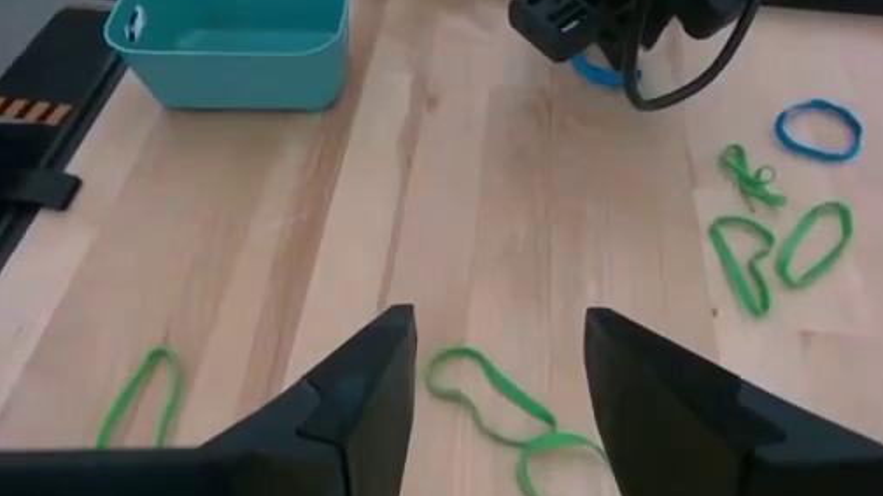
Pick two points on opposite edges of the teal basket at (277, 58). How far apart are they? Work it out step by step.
True size ≈ 15.4 cm
Opposite edges: (105, 34), (347, 37)
Size in the image = √((347 − 105)² + (37 − 34)²) = 242 px
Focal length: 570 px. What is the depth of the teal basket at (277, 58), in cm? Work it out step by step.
Distance from the camera = focal length × true size / size in the image = 570 × 15.4 / 242 = 36.3 cm
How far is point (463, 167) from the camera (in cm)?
38.2
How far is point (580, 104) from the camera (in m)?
0.417
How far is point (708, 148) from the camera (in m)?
0.395
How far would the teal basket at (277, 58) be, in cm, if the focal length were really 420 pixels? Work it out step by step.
Distance from the camera = focal length × true size / size in the image = 420 × 15.4 / 242 = 26.7 cm
